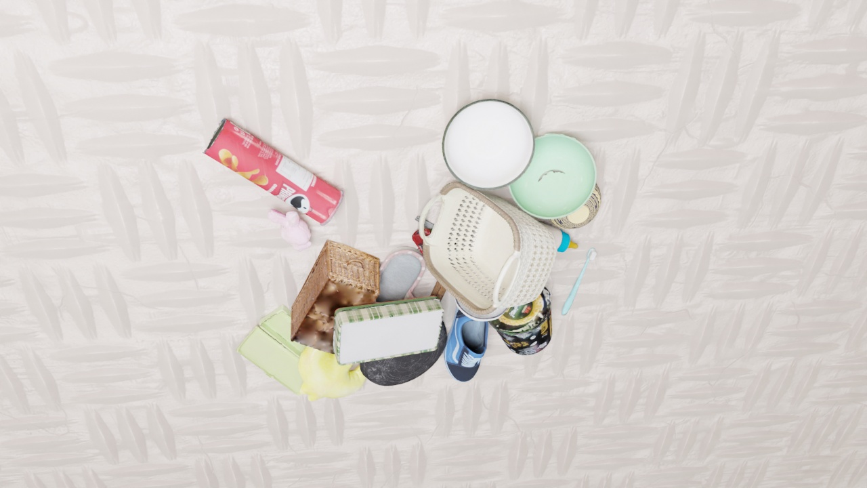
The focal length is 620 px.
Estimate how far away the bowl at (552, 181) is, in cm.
109.9
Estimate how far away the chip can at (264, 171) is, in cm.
105.6
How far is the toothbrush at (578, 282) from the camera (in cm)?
130.8
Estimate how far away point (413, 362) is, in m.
1.250
